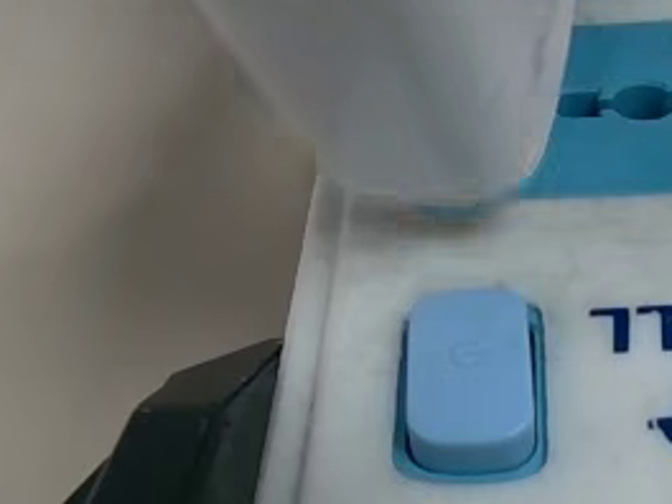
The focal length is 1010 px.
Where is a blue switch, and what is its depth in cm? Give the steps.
Location: (469, 357)
Edges: (403, 381), (535, 381)
Span in the image = 535 − 403 = 132 px
True span ≈ 1.1 cm
Distance from the camera = focal length × true span / span in the image = 1010 × 1.1 / 132 = 8.4 cm
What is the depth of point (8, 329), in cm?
13.1
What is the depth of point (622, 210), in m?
0.100
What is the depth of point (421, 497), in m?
0.080
